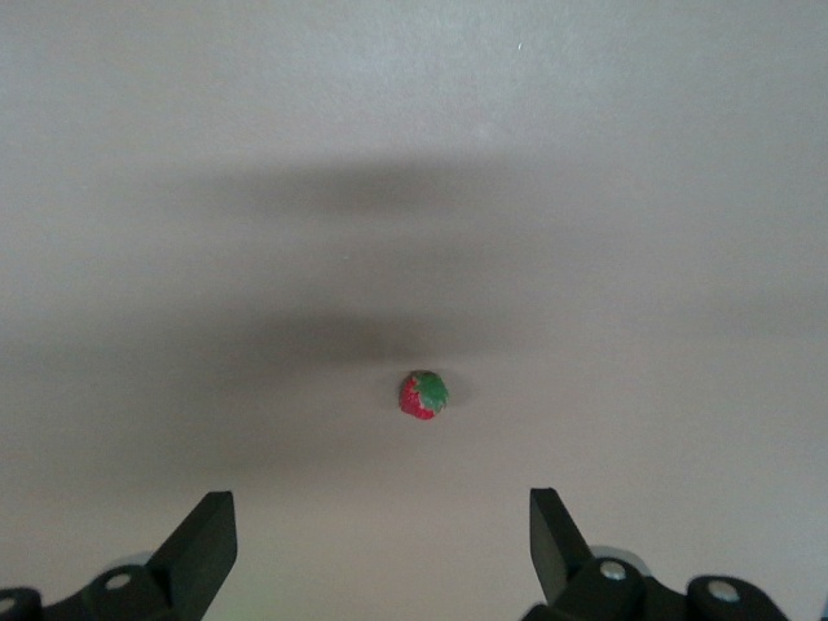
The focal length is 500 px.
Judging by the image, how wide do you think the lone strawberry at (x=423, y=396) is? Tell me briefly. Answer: To fit around the lone strawberry at (x=423, y=396), the fingers should spread 35 millimeters.
